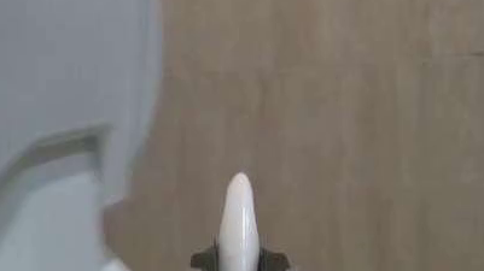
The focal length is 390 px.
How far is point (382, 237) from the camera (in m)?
0.43
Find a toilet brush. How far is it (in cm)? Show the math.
Position in the image: (239, 231)
Edges: (216, 242), (258, 240)
Size in the image = √((258 - 216)² + (242 - 240)²) = 42 px
Physical size ≈ 2.2 cm
Depth = focal length × physical size / size in the image = 390 × 2.2 / 42 = 20.4 cm
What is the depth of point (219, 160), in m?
0.51
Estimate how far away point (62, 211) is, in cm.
21.8
